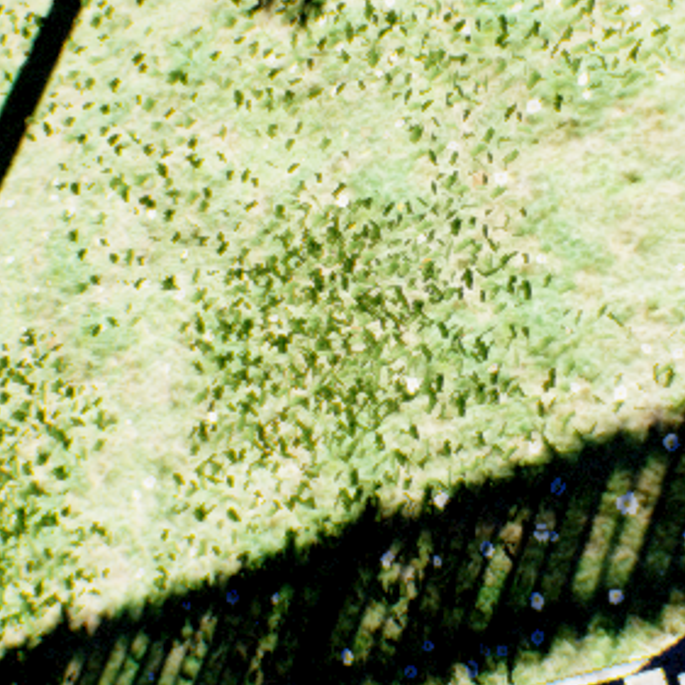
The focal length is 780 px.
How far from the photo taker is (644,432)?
152 inches

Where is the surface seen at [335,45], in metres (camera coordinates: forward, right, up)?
(5.55, -0.04, 2.17)

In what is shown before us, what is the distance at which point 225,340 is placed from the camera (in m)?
5.50

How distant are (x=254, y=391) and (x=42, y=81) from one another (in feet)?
13.4

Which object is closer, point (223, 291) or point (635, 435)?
point (635, 435)

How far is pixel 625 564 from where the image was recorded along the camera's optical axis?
12.5ft

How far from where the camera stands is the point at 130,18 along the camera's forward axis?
22.8ft

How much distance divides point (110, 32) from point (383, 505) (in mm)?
4971

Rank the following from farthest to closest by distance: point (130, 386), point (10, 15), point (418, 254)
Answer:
1. point (10, 15)
2. point (130, 386)
3. point (418, 254)

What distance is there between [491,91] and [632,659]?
3288 millimetres

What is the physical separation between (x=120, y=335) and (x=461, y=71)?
126 inches

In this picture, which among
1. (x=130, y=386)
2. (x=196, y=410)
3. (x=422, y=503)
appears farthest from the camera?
(x=130, y=386)

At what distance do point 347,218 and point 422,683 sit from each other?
2.77 meters

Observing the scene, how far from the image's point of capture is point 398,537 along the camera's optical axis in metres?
4.54

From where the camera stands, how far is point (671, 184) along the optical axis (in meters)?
4.01

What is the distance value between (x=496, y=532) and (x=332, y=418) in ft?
4.16

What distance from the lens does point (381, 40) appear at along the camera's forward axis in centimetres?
534

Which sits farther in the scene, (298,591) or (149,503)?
(149,503)

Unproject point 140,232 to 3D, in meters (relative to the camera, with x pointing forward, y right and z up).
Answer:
(6.27, -1.53, 0.88)

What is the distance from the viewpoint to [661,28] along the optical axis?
4126mm

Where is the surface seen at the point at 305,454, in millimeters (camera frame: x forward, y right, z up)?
(5002, -195, -676)

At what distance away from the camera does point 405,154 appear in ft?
16.5

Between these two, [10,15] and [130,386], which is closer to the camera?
[130,386]
